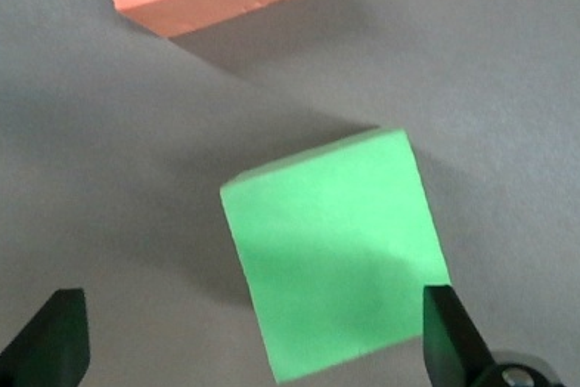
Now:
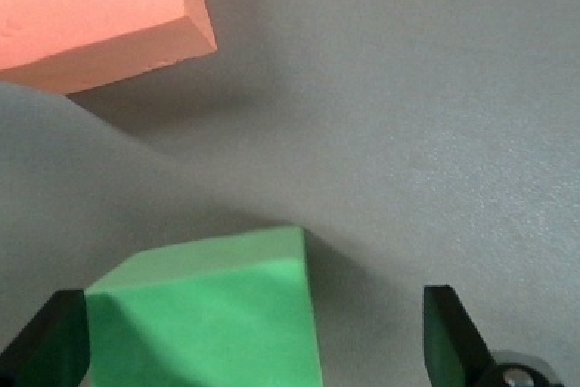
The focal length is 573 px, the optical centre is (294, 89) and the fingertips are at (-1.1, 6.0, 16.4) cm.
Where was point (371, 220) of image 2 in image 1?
[452, 141]
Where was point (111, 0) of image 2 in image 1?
out of view
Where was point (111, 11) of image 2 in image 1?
out of view
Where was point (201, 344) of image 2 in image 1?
[330, 216]
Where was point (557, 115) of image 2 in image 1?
out of view
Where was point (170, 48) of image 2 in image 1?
out of view
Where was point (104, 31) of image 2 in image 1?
out of view
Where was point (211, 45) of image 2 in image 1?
out of view
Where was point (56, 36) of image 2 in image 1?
out of view
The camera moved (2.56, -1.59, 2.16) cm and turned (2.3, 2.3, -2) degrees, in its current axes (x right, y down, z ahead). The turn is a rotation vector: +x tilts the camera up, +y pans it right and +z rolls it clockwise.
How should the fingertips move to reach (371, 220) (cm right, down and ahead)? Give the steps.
In image 1: (452, 141)
Lens distortion: small
Corrected for the turn = (452, 141) rotated by (-2.3, -2.3, 2) degrees = (426, 169)
Shift in x = 426 − 371 = 55 px
Pixels from centre = 426 − 294 = 132 px
Depth = (focal length × move right − pixels from centre × move ahead) / shift = (573 × 2.56 − 132 × 2.16) / 55 = (1466.88 − 285.12) / 55 = 1181.76 / 55 = 21.5 cm
Right of the camera = (x − centre x) × depth / focal length = (371 − 294) × 21.5 / 573 = 2.9 cm
Down from the camera = (y − centre y) × depth / focal length = (220 − 89) × 21.5 / 573 = 4.9 cm
Offset = (right, down, depth) − fingertips = (2.9, 4.9, 21.5) − (-1.1, 6.0, 16.4) = (4.0, -1.1, 5.1) cm
Between the fingers? no
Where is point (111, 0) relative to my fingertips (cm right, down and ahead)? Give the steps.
In image 1: out of view, so can't triangulate
Depth ≈ 16.0 cm
Right of the camera = (x − centre x) × depth / focal length = (111 − 294) × 16.0 / 573 = -5.1 cm
Down from the camera = (y − centre y) × depth / focal length = (0 − 89) × 16.0 / 573 = -2.5 cm
Offset = (right, down, depth) − fingertips = (-5.1, -2.5, 16.0) − (-1.1, 6.0, 16.4) = (-4.0, -8.5, -0.4) cm
Between the fingers? no
